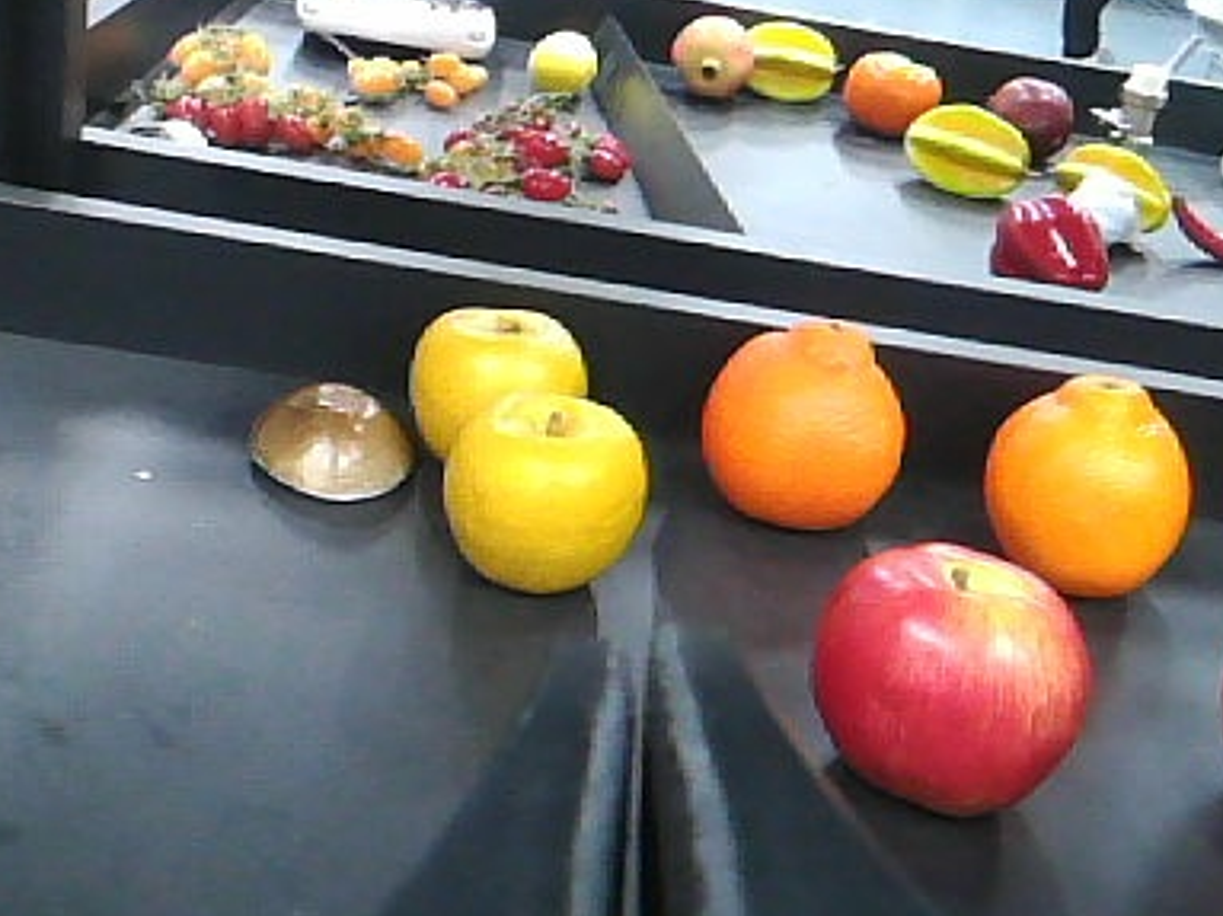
1. Which side of the apple near 949,659 would you tap to send it away from the middle of the picture, left or right?
left
2. If you stood in front of the camera, facing it, which way, right or left, would you turn your head to look straight at the orange near 1084,483?
left
3. Would the NumPy slice img[:, :img.shape[1] // 2] include the orange near 1084,483?
no
